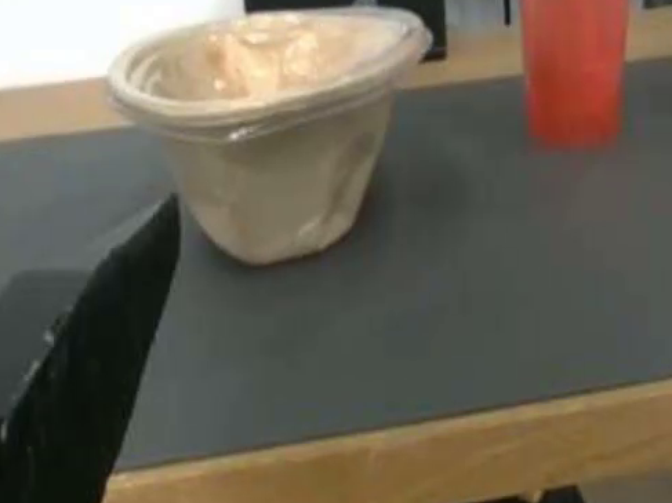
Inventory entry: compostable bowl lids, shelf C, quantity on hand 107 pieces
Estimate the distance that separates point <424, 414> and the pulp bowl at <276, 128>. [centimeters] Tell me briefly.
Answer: Roughly 9 cm.
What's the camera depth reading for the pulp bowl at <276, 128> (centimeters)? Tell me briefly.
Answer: The pulp bowl at <276, 128> sits about 24 cm away.
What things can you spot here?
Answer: Lidded beige bowl, red cup-like object, grey-topped table, black gripper finger
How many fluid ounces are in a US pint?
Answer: 16 fluid ounces
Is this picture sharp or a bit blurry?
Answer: It's rather blurry and soft, with little fine detail visible.
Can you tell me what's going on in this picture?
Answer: A beige bowl with a clear plastic lid sits on a dark grey tabletop with a wooden edge, with a red cup-like object behind it and a black gripper finger at the left.
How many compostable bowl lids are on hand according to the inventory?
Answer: 107 pieces
